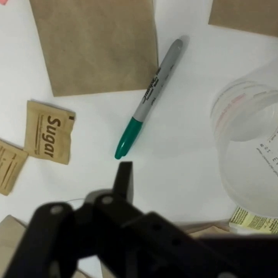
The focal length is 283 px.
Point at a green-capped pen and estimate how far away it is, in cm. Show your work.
Position in the image: (148, 99)
Endpoints: (117, 159), (181, 39)
Size in pixels = √((181 - 117)² + (159 - 39)²) = 136 px
True size ≈ 13.6 cm
Distance = focal length · true size / size in pixels = 283 · 13.6 / 136 = 28.3 cm
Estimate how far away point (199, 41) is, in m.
0.26
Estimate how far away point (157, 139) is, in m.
0.30
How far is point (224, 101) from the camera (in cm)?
24.4
